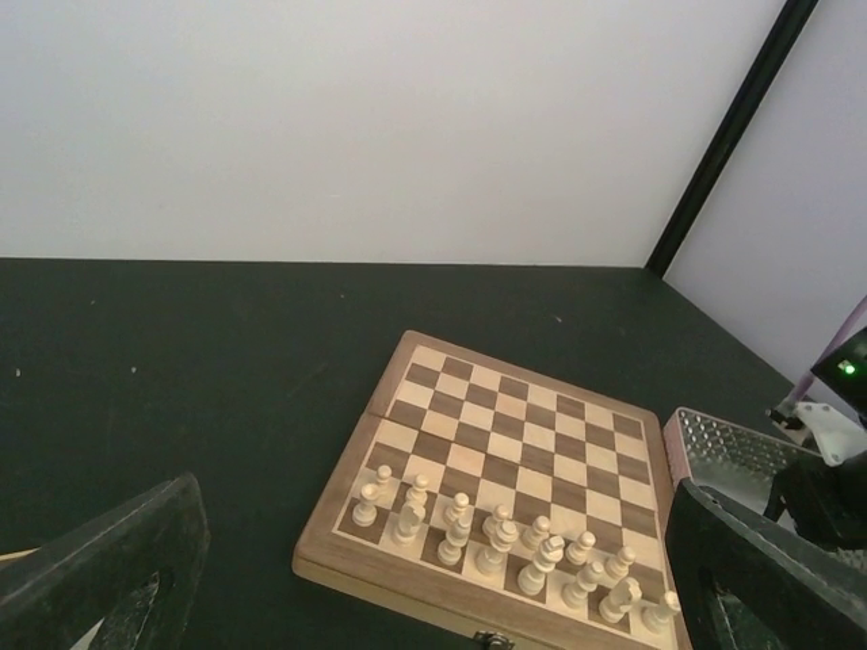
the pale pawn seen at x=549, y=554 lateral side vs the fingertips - right
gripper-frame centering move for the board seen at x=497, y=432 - right by 5.1 cm; down by 22.2 cm
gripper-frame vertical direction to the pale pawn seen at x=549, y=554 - down
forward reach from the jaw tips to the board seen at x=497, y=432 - 32.3 cm
